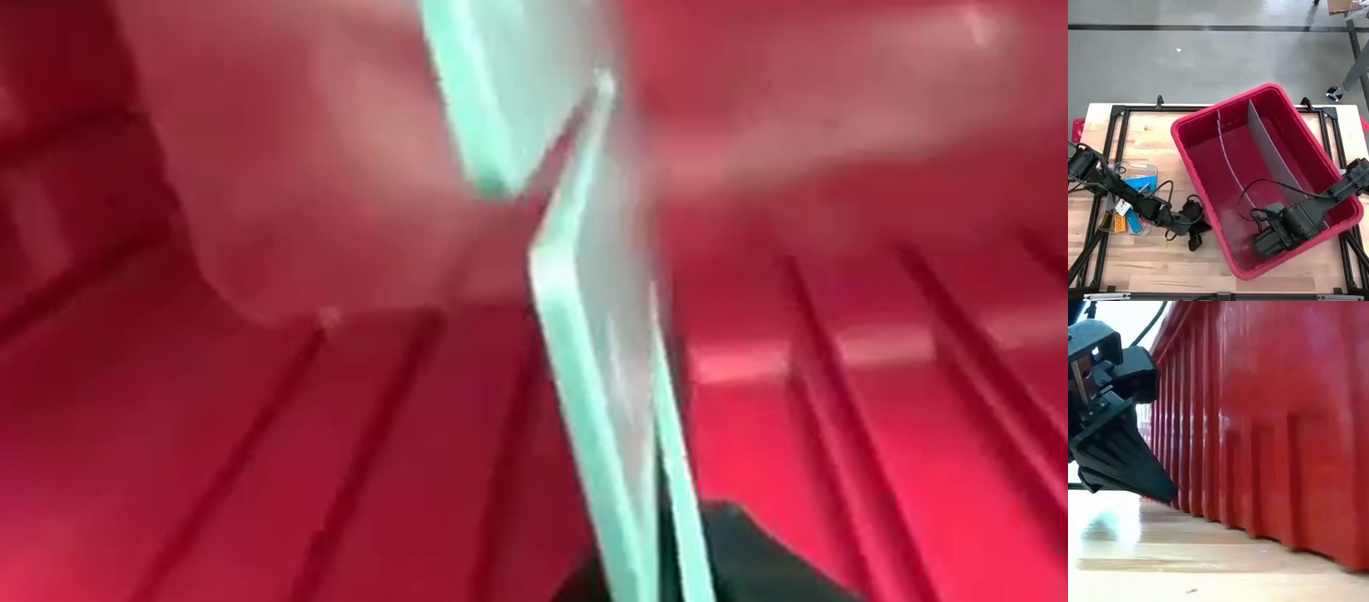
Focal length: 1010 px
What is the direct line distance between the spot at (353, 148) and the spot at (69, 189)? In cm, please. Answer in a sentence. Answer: The real-world distance between the spot at (353, 148) and the spot at (69, 189) is approximately 6.8 cm.
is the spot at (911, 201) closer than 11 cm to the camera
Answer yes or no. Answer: No
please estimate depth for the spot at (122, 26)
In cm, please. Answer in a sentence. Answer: The spot at (122, 26) appears at a camera distance of 26.4 cm.
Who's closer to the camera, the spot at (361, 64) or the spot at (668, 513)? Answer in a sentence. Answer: Of the spot at (361, 64) and the spot at (668, 513), the lower depth value goes to the spot at (668, 513).
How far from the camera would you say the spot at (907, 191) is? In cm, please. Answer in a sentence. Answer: The spot at (907, 191) appears at a camera distance of 26.1 cm.
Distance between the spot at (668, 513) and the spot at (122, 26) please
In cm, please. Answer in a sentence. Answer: Taking depth into account, the spot at (668, 513) and the spot at (122, 26) are 22.2 cm apart.
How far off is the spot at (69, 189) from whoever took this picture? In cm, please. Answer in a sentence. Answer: Judging by eye, the spot at (69, 189) is 24.0 cm from the camera.
